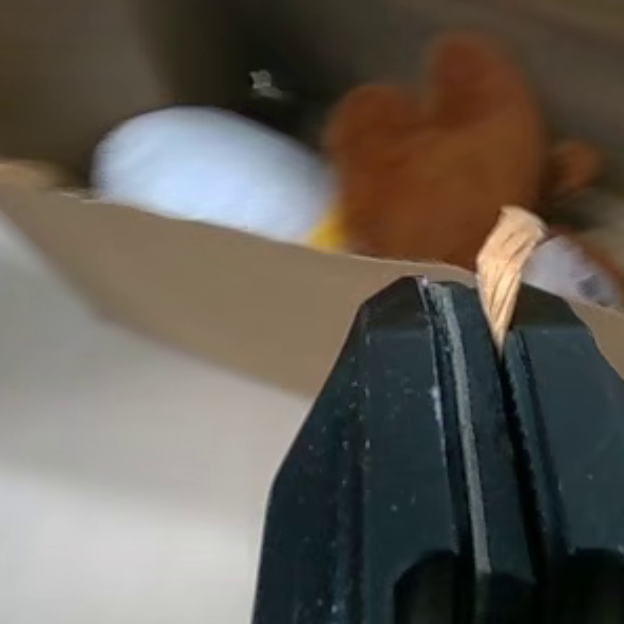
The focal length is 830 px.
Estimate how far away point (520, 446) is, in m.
0.064
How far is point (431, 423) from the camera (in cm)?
6.5
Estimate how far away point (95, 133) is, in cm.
25.2
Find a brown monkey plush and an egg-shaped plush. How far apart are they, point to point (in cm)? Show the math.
Brown monkey plush: pixel (446, 158), depth ≈ 24.4 cm
Egg-shaped plush: pixel (200, 171), depth ≈ 24.0 cm
Gap in the image plane ≈ 7.2 cm
Depth gap = 24.4 − 24.0 = 0.4 cm
Total distance = √(gap in the image plane² + depth gap²) = √(7.2² + 0.4²) = 7.2 cm
